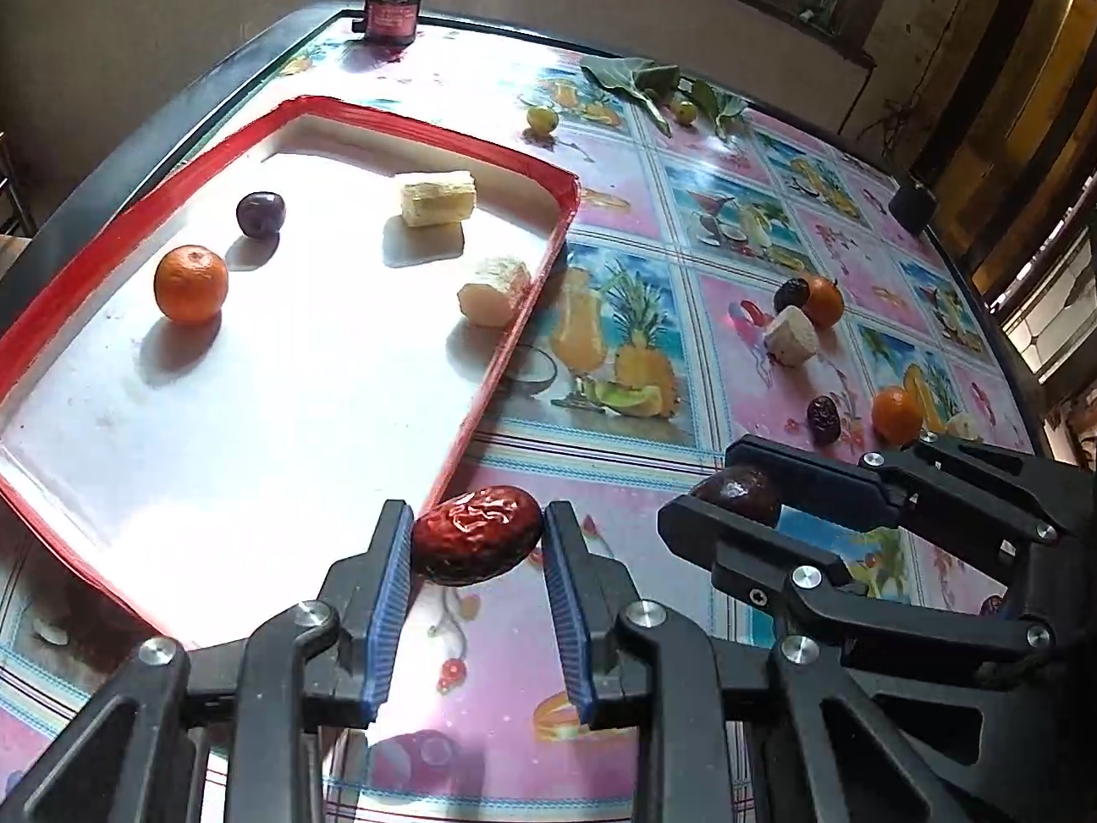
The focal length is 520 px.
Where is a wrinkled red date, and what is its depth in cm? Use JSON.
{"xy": [485, 532], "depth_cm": 11.0}
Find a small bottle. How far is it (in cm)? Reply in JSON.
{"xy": [391, 4], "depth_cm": 40.6}
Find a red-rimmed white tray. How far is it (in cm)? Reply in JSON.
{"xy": [198, 471], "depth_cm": 17.5}
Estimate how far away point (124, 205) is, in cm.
24.5
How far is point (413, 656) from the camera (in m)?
0.155
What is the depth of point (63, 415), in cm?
17.4
